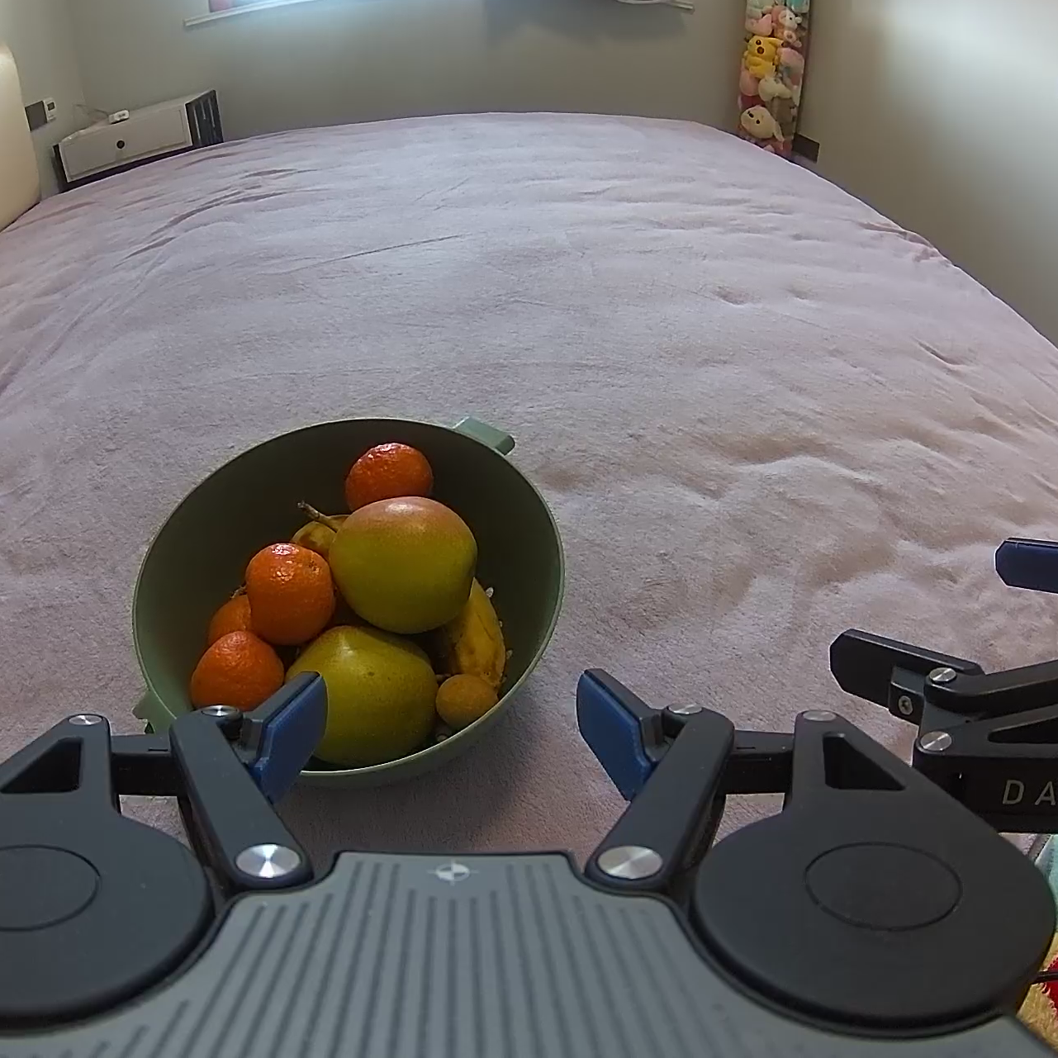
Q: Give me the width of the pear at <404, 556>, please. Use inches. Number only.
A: 2.5
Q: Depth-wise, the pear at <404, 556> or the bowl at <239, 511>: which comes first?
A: pear
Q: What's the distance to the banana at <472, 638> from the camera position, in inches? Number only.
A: 11.2
